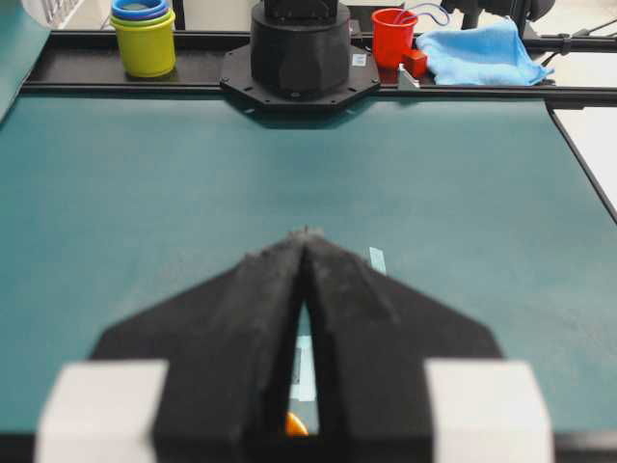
How much extra distance from the camera does point x=175, y=93 have compared with point x=362, y=204?
Answer: about 158 millimetres
Let me check the distance from point x=175, y=93 to point x=565, y=235.
Answer: about 436 millimetres
From where the camera sits, does point x=598, y=410 lie nearer than point x=453, y=219? (Y/N)
Answer: Y
How far does point x=362, y=204 sit from point x=453, y=219?
Answer: about 79 millimetres
What's the distance to point x=392, y=246 from the camera position?
Answer: about 493 millimetres
What is the distance between the camera and point x=554, y=293?
Answer: about 451 millimetres
